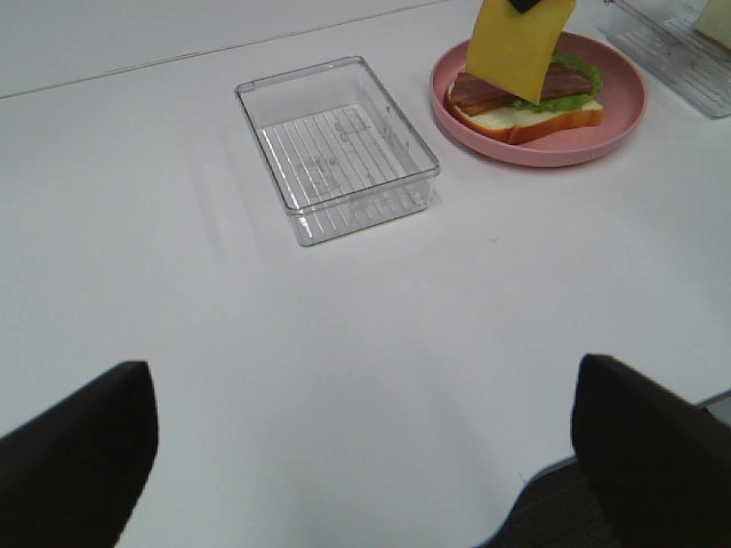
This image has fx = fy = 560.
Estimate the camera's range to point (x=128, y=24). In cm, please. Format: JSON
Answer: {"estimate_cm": 73.3}
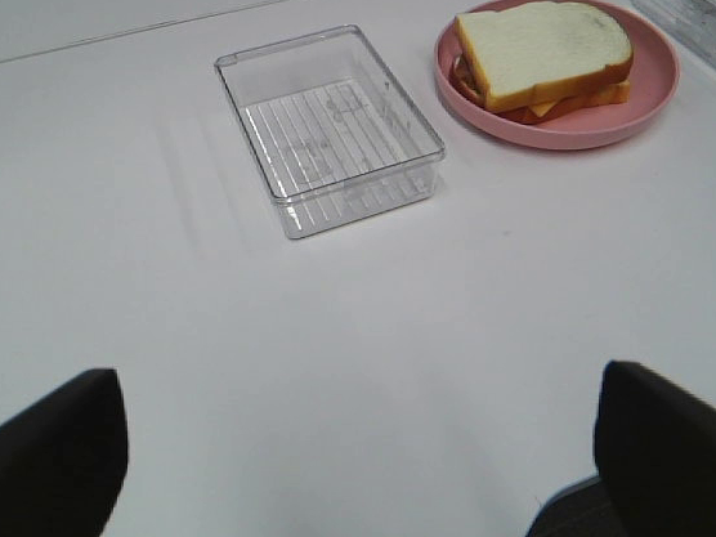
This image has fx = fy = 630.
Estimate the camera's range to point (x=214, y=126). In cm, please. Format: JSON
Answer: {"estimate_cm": 56.3}
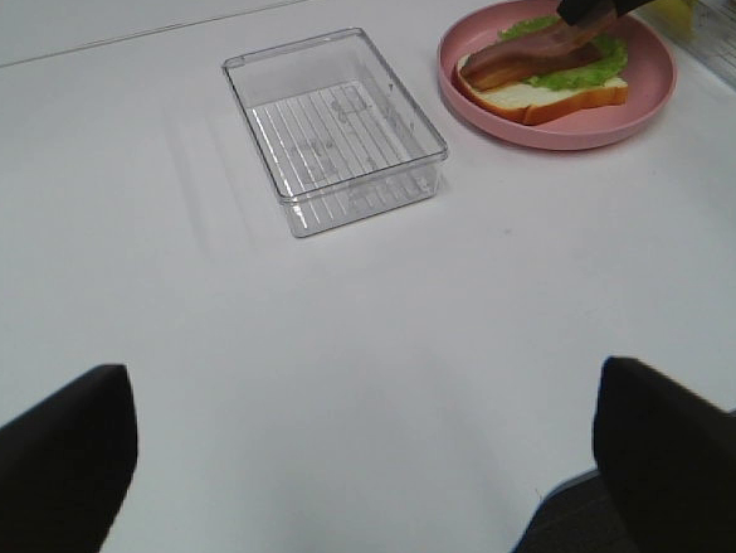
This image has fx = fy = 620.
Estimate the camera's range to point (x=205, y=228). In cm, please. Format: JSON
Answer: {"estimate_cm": 48.5}
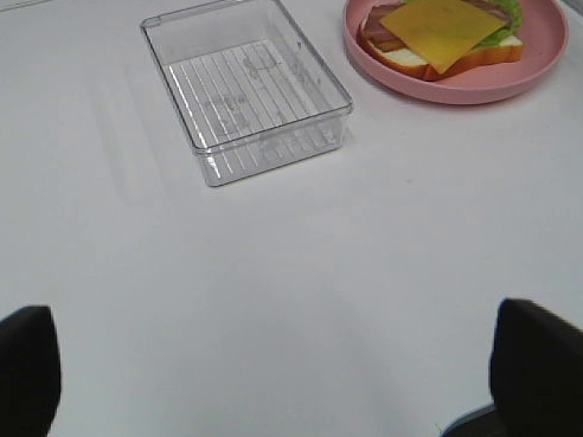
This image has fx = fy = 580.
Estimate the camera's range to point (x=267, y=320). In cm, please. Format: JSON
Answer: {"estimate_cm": 40.0}
